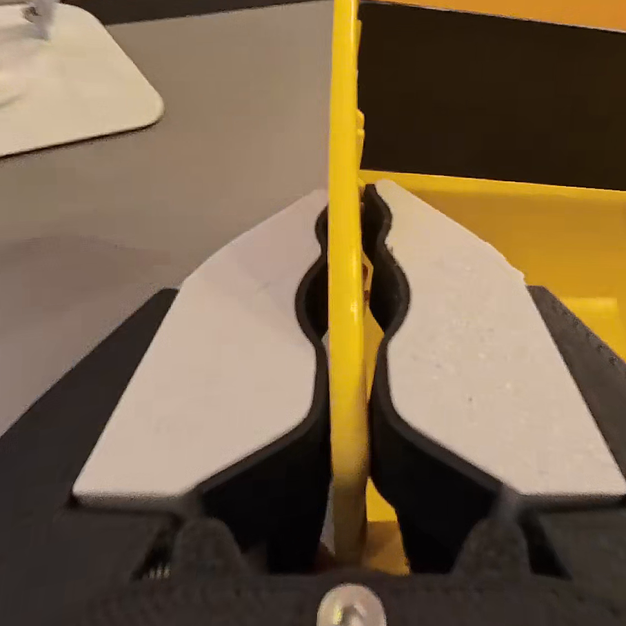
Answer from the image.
Between pixel (489, 53) and pixel (624, 220), the one more in the foreground is pixel (489, 53).
The distance between the lens and pixel (321, 371) is 80 millimetres.
Pixel (215, 199) sits 362 millimetres from the camera.
Pixel (424, 129) and pixel (624, 220) are 97 millimetres apart.
